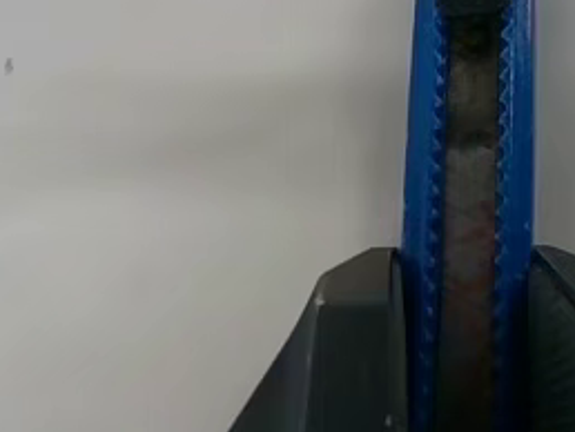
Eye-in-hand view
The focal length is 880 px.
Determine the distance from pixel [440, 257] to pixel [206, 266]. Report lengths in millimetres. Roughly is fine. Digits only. 36
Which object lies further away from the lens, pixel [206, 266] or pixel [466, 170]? pixel [206, 266]
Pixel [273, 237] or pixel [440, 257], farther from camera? pixel [273, 237]
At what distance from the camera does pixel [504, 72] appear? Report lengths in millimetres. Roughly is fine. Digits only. 100
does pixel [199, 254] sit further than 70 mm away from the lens yep
